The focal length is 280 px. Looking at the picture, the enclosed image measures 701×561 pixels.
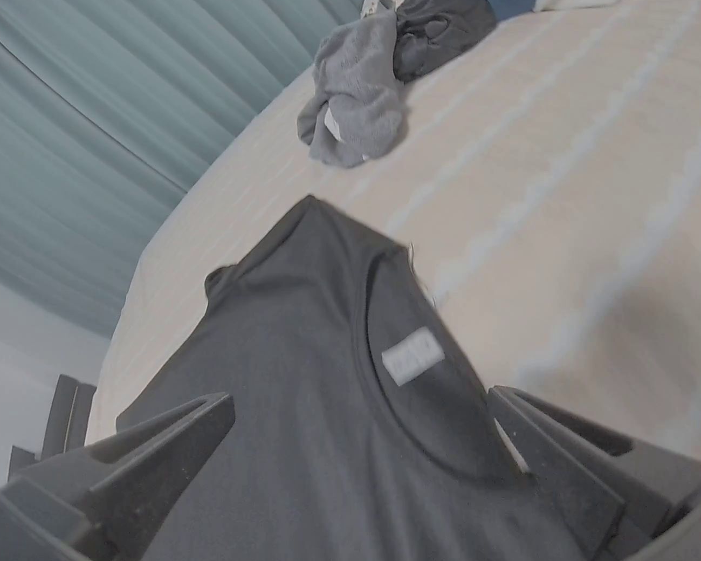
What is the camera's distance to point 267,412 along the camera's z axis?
216 mm

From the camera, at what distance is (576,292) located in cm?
12.5

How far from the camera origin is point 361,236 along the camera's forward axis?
233 mm

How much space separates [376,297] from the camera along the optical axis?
0.201 m

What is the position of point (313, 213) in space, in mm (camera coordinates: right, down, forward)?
(-40, -71, 291)

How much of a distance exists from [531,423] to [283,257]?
0.260 meters

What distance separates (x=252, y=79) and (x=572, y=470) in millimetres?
1627

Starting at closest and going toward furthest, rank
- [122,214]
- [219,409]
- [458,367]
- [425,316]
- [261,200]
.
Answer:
1. [219,409]
2. [458,367]
3. [425,316]
4. [261,200]
5. [122,214]

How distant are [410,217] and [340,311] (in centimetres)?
9.5

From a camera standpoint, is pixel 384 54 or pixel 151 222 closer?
pixel 384 54

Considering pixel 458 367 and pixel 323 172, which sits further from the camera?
pixel 323 172

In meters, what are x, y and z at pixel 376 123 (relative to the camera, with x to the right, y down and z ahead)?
(0.027, -0.163, 0.263)

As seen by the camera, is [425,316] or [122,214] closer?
[425,316]

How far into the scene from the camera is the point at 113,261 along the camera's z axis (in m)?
1.520

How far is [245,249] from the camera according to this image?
0.391 meters

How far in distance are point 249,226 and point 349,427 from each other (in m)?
0.353

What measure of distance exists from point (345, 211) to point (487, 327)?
0.181 m

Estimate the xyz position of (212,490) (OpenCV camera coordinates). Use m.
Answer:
(-0.128, 0.199, 0.214)

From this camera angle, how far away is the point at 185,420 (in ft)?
0.227

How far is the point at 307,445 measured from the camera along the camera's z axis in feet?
0.596

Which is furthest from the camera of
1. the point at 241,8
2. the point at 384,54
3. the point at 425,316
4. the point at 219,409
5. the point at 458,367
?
the point at 241,8

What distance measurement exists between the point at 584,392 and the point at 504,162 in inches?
6.57

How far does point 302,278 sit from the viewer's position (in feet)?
0.842
